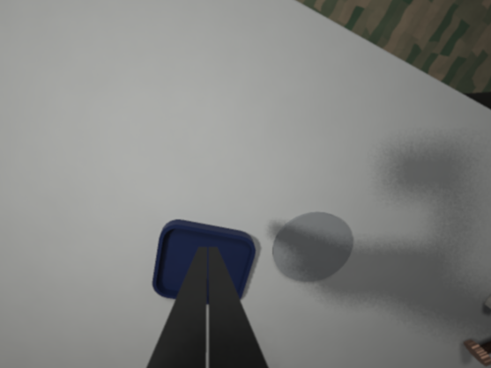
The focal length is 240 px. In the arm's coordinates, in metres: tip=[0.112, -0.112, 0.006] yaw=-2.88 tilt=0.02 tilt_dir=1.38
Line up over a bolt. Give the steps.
Bolt: pixel (481, 350)
Going straight down, the gripper lands at: (208, 199)
Offset right in the image ≈ 0.349 m
Offset up in the image ≈ -0.196 m
Image right, in the arm's axes = (cos(yaw), sin(yaw)) = (cos(-2.88), sin(-2.88)) = (-0.966, -0.259)
Image up, in the arm's axes = (-sin(yaw), cos(yaw)) = (0.259, -0.966)
Move = offset right × image right + offset up × image up = 0.349 × (-0.966, -0.259) + (-0.196) × (0.259, -0.966) = (-0.388, 0.099) m
New position = tip + move = (0.112, -0.112) + (-0.388, 0.099) = (-0.276, -0.013) m
Distance to move = √((-0.388)² + 0.099²) = 0.400 m
Lined up already (within 0.02 m)? 0.400 ≥ 0.02, so no
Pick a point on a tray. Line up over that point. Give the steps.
Tray: pixel (184, 247)
Going straight down, the gripper lands at: (208, 199)
Offset right in the image ≈ -0.027 m
Offset up in the image ≈ -0.057 m
Image right, in the arm's axes = (cos(yaw), sin(yaw)) = (cos(-2.88), sin(-2.88)) = (-0.966, -0.259)
Image up, in the arm's axes = (-sin(yaw), cos(yaw)) = (0.259, -0.966)
Move = offset right × image right + offset up × image up = -0.027 × (-0.966, -0.259) + (-0.057) × (0.259, -0.966) = (0.011, 0.062) m
New position = tip + move = (0.112, -0.112) + (0.011, 0.062) = (0.123, -0.050) m
Distance to move = √(0.011² + 0.062²) = 0.063 m
Lined up already (within 0.02 m)? 0.063 ≥ 0.02, so no
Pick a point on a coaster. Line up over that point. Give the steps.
Coaster: pixel (312, 246)
Going straight down, the gripper lands at: (208, 199)
Offset right in the image ≈ 0.117 m
Offset up in the image ≈ -0.055 m
Image right, in the arm's axes = (cos(yaw), sin(yaw)) = (cos(-2.88), sin(-2.88)) = (-0.966, -0.259)
Image up, in the arm's axes = (-sin(yaw), cos(yaw)) = (0.259, -0.966)
Move = offset right × image right + offset up × image up = 0.117 × (-0.966, -0.259) + (-0.055) × (0.259, -0.966) = (-0.127, 0.023) m
New position = tip + move = (0.112, -0.112) + (-0.127, 0.023) = (-0.015, -0.089) m
Distance to move = √((-0.127)² + 0.023²) = 0.129 m
Lined up already (within 0.02 m)? 0.129 ≥ 0.02, so no
